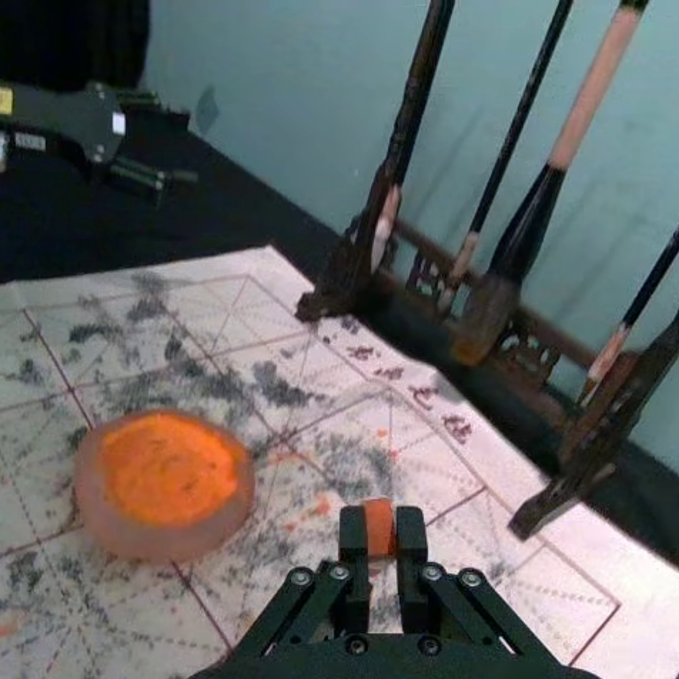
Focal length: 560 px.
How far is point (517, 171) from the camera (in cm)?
49.4
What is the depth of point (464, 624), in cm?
11.9
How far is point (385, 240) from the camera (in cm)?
45.6
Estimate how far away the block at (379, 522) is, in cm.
15.2
